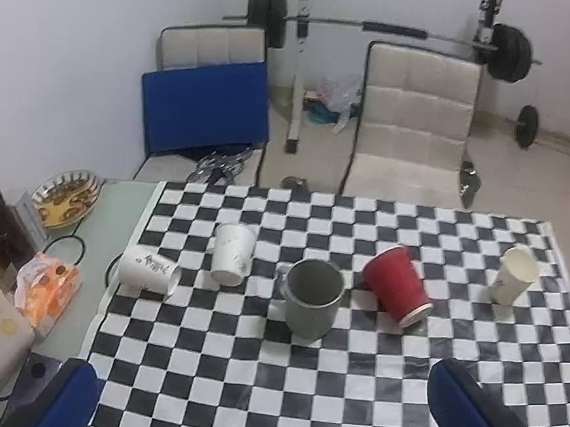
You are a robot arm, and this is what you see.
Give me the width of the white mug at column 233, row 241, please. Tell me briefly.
Around 68mm, I'd say.

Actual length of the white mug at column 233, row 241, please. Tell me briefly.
Probably 107mm.

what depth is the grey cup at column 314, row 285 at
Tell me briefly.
Estimated at 617mm.

